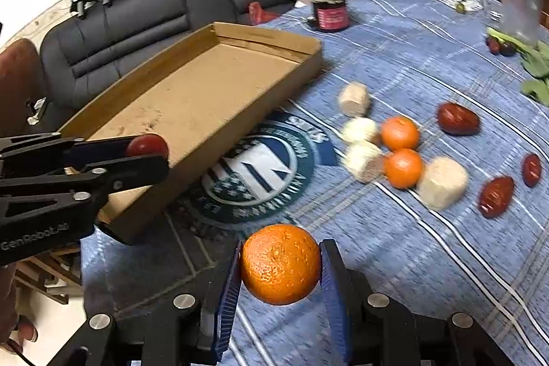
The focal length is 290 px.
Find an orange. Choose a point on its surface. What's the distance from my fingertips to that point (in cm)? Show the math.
Where the fingertips would meet: at (281, 251), depth ≈ 12.9 cm
Orange: at (281, 265), depth ≈ 10.3 cm
Ahead = object depth - fingertip depth = 10.3 - 12.9 = -2.6 cm
Right of the fingertips ≈ 0.0 cm
Down from the fingertips ≈ -0.2 cm
Total distance = √(ahead² + right² + down²) = √((-2.6)² + 0.0² + (-0.2)²) = 2.6 cm
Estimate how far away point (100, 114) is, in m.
0.326
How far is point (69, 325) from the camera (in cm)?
88.8
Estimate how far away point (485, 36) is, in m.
0.358
